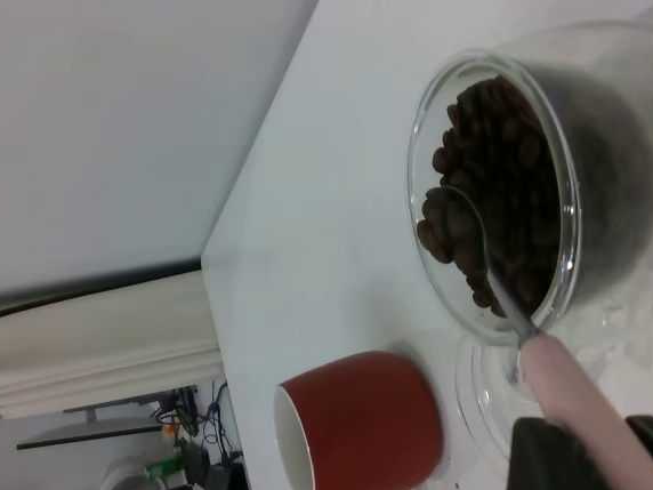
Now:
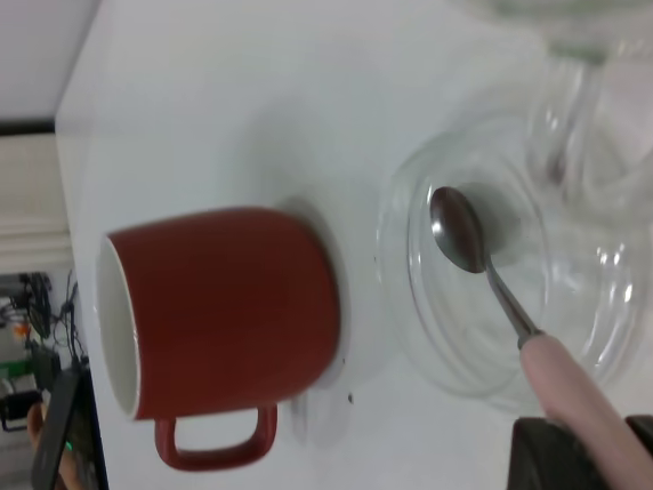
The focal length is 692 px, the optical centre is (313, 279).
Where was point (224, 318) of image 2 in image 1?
[362, 437]
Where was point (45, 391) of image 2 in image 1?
[195, 485]
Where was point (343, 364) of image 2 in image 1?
[449, 461]
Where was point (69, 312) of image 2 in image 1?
[215, 412]
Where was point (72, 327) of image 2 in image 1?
[219, 425]
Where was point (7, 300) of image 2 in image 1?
[157, 404]
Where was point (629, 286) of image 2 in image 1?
hidden
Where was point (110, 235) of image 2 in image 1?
[283, 385]
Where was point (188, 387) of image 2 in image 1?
[344, 486]
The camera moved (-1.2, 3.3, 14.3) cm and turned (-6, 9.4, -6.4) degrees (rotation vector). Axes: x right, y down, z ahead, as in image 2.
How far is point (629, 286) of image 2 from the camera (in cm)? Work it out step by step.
In image 1: hidden, so can't triangulate
Depth ≈ 17.5 cm
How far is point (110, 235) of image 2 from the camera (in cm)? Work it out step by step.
In image 1: (283, 385)
Lens distortion: small
Corrected for the turn = (283, 385) rotated by (6, -9.4, 6.4) degrees = (161, 303)
Shift in y = 303 - 235 = 68 px
Pixels from centre = 303 - 279 = 24 px
Depth = (focal length * move down - pixels from centre * move ahead) / shift = (692 * 3.3 - 24 * 14.3) / 68 = (2283.6 - 343.2) / 68 = 1940.4 / 68 = 28.5 cm
